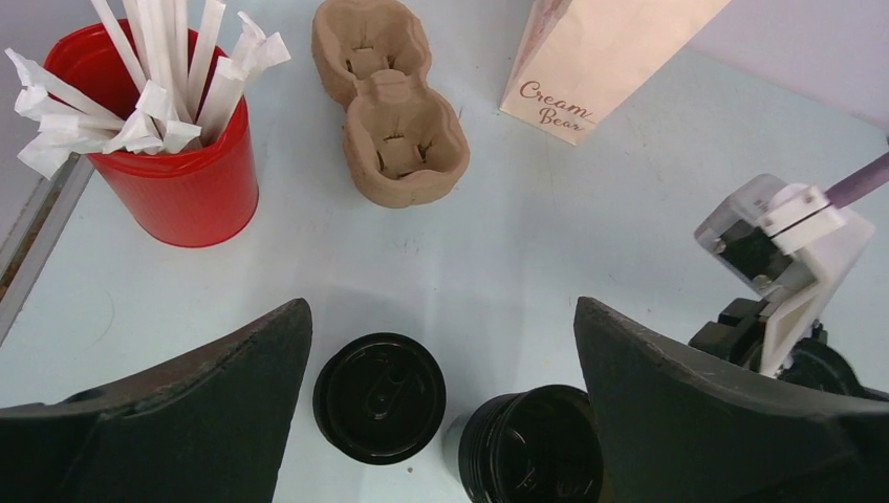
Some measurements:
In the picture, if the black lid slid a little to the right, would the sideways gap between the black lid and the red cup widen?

yes

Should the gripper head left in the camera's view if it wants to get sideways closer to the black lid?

yes

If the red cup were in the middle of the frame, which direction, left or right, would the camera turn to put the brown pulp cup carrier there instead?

right

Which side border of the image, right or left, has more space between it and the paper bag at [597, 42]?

left

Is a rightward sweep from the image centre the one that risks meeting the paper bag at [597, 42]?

yes

